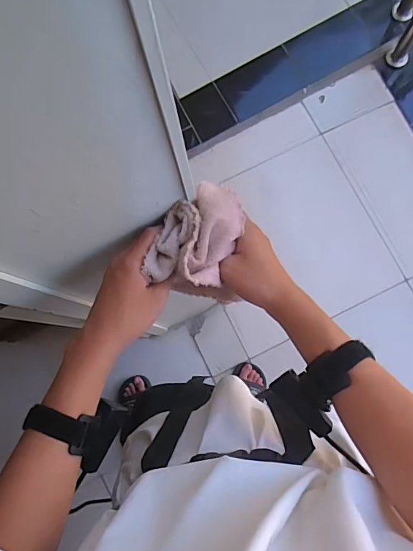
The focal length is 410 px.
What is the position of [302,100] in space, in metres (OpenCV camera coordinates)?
(0.367, -0.665, 1.563)

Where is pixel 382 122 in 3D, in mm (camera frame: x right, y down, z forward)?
(699, -606, 1627)

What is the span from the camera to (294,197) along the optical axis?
151.5cm

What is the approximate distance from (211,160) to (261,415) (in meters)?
1.247

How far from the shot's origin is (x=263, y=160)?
1.552 meters

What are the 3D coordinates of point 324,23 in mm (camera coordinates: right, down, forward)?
(465, -998, 1622)

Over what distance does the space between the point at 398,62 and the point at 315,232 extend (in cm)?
74.0

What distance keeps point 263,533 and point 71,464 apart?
0.192 metres

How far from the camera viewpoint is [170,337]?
142.1 centimetres

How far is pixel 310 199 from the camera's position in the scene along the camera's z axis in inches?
58.85

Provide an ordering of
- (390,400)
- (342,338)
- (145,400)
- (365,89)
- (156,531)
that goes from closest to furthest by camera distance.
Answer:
(156,531) → (390,400) → (342,338) → (145,400) → (365,89)

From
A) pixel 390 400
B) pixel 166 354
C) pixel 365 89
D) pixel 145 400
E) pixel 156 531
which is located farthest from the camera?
pixel 365 89

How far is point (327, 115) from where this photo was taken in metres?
1.555

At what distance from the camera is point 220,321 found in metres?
1.429

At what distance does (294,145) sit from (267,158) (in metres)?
0.110

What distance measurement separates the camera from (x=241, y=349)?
4.637 feet

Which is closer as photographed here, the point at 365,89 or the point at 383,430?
the point at 383,430

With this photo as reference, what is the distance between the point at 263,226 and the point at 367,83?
684 mm

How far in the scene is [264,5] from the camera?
1.564 metres

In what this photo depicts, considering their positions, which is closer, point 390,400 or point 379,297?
point 390,400

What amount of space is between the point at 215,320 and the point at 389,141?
1.005 metres

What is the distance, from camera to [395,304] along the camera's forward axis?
1451 millimetres

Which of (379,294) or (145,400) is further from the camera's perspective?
(379,294)
